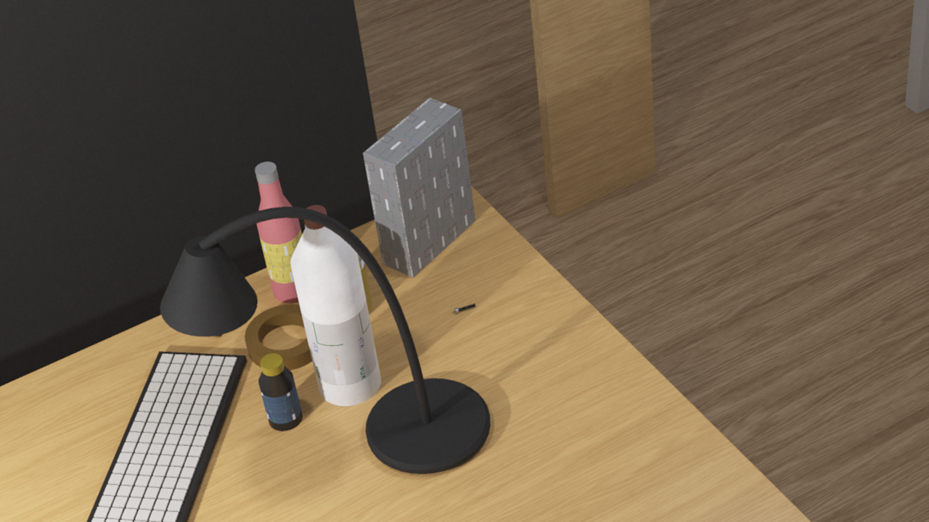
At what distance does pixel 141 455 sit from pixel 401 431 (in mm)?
352

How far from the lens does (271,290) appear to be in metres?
2.539

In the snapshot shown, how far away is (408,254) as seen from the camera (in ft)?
8.187

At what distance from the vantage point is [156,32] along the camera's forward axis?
267.9 cm

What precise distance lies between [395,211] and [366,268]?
0.457ft

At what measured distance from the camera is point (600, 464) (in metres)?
2.215

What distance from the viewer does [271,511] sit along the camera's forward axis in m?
2.211

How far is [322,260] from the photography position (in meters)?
2.182

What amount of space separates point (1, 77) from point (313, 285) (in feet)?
2.324

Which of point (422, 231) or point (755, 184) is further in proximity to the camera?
point (755, 184)

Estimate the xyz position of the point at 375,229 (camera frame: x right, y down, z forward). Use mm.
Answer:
(-137, -49, 2621)

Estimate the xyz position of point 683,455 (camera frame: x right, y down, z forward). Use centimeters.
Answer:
(28.5, 25.3, 221.2)

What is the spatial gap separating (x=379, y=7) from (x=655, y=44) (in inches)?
31.18

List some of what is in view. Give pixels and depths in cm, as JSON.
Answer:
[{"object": "bottle", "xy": [335, 315], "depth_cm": 223.0}, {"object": "box", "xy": [420, 186], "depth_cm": 245.6}]

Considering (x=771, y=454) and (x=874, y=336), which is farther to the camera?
(x=874, y=336)

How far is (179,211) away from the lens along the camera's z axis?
2893 mm

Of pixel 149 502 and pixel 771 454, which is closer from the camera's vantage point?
pixel 149 502

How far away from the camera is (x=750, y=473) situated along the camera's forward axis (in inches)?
85.74
